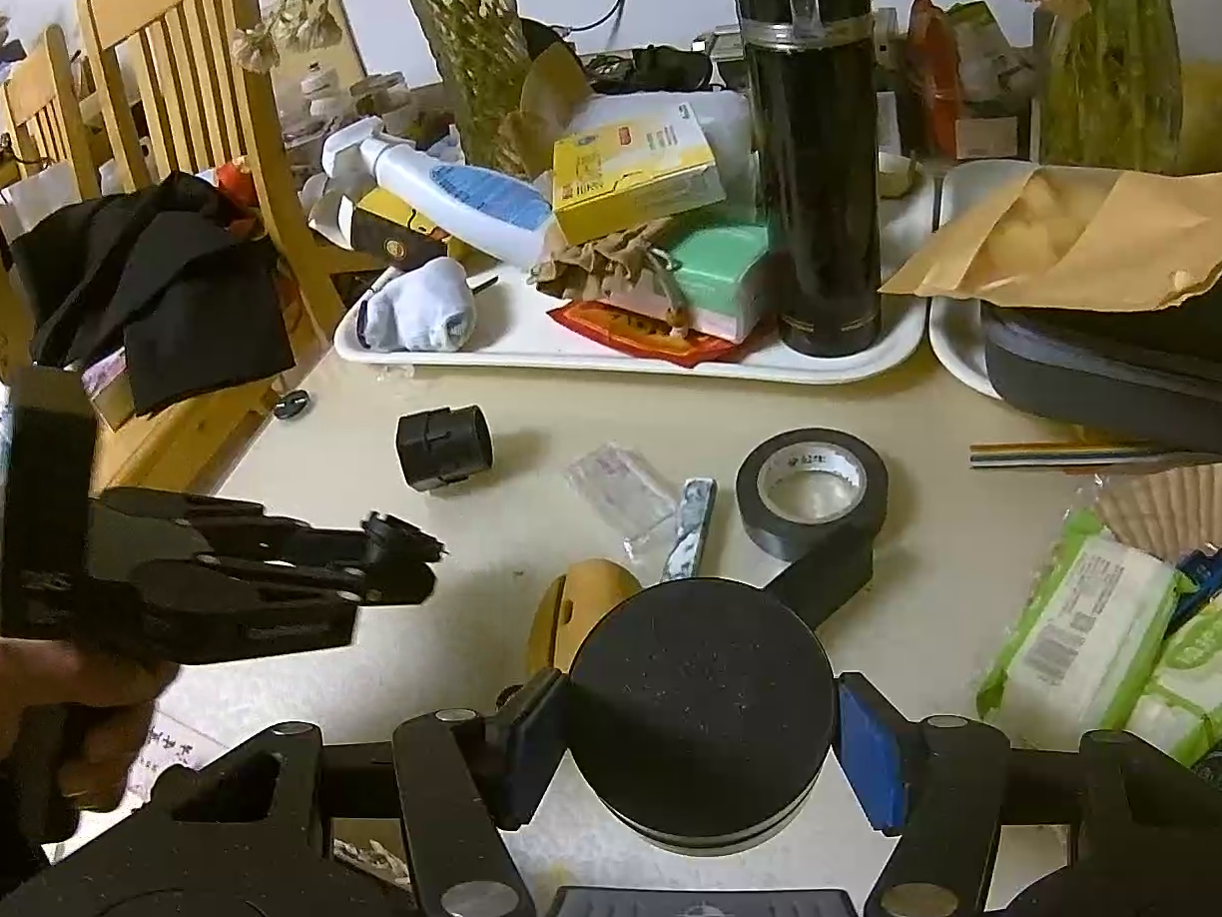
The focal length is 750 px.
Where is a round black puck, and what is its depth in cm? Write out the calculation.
Position in the image: (702, 704)
Endpoints: (607, 807), (797, 617)
Apparent span = √((797 - 607)² + (807 - 617)²) = 269 px
Physical span ≈ 4.8 cm
Distance = focal length × physical span / apparent span = 750 × 4.8 / 269 = 13.4 cm
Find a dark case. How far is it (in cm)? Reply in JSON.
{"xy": [1171, 355], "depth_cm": 28.0}
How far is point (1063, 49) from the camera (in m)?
0.384
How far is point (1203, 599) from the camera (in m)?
0.276
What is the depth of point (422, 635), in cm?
34.9
